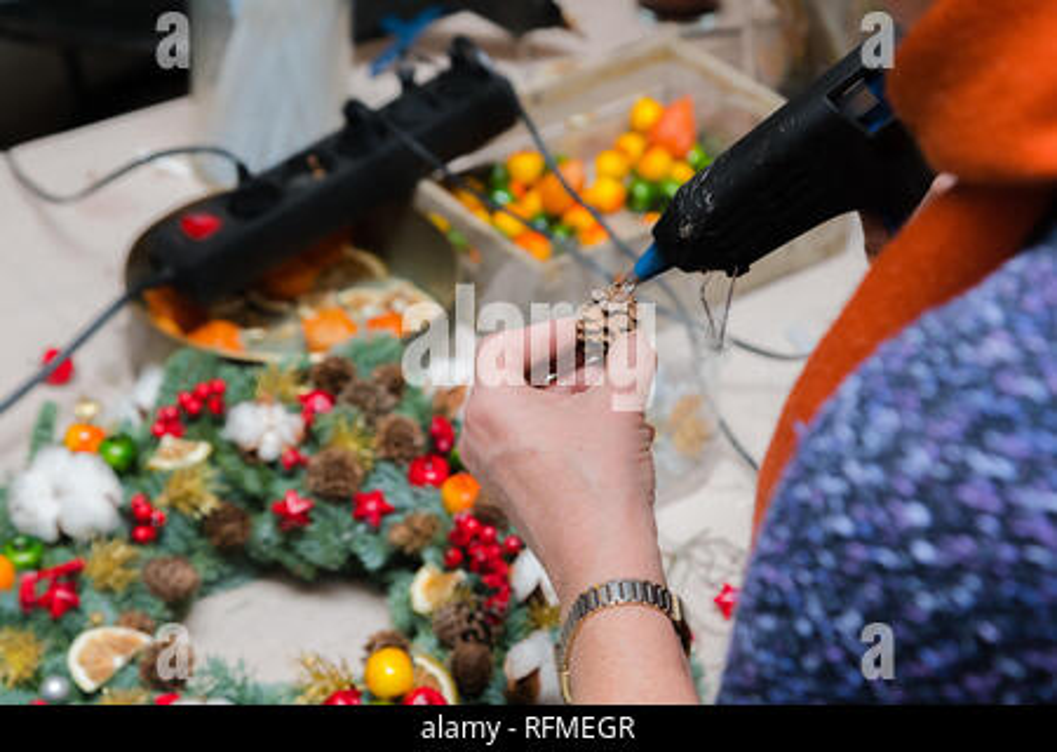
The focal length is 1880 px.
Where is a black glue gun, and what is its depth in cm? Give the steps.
Position in the image: (795, 177)
Edge pixels: (635, 266), (898, 121)
Size in pixels = √((898 - 635)² + (266 - 121)²) = 300 px
Physical size ≈ 13.8 cm
Depth = focal length · physical size / size in pixels = 1880 · 13.8 / 300 = 86.5 cm
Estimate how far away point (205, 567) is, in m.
1.164
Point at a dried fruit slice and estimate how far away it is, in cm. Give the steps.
Position in the image: (102, 654)
Edge pixels: (71, 673), (142, 633)
Size in pixels = √((142 - 71)² + (673 - 633)²) = 81 px
Physical size ≈ 4.7 cm
Depth = focal length · physical size / size in pixels = 1880 · 4.7 / 81 = 109.1 cm
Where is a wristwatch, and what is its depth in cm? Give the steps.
Position in the image: (609, 602)
Edge pixels: (555, 649), (672, 593)
Size in pixels = √((672 - 555)² + (649 - 593)²) = 130 px
Physical size ≈ 5.7 cm
Depth = focal length · physical size / size in pixels = 1880 · 5.7 / 130 = 82.4 cm
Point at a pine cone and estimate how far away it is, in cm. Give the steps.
Position in the image: (607, 318)
Edge pixels: (579, 346), (630, 292)
Size in pixels = √((630 - 579)² + (346 - 292)²) = 74 px
Physical size ≈ 3.7 cm
Depth = focal length · physical size / size in pixels = 1880 · 3.7 / 74 = 94.0 cm
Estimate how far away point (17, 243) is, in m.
1.452
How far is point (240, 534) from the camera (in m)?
1.157
